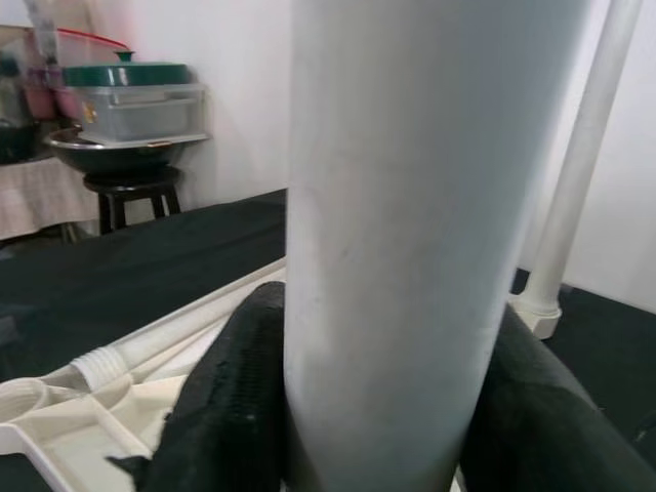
Camera-to-upright leg seen at x=410, y=236 range? Give it in inches.
=> 2.3
